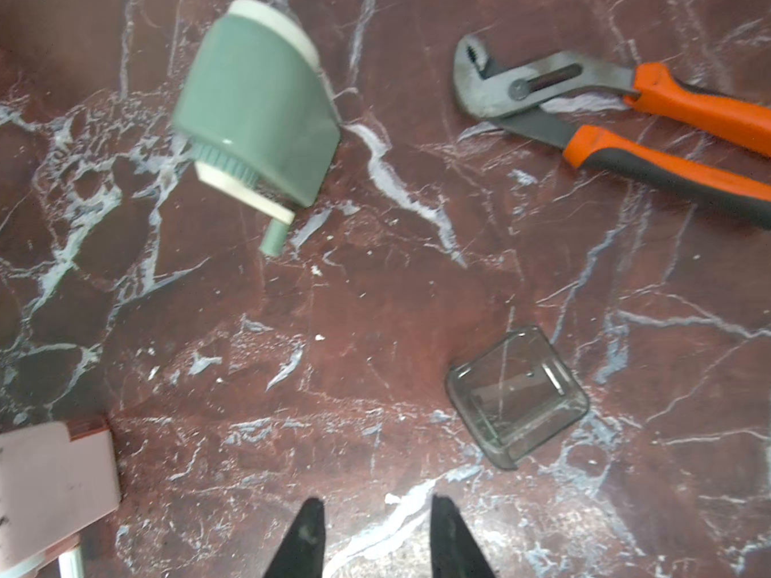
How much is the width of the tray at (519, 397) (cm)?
6.5 cm.
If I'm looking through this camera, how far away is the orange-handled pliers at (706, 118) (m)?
0.198 m.
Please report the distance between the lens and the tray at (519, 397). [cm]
22.0 cm.
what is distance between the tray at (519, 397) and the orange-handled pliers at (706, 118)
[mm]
167 mm.
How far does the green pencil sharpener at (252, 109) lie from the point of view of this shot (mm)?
176 mm.
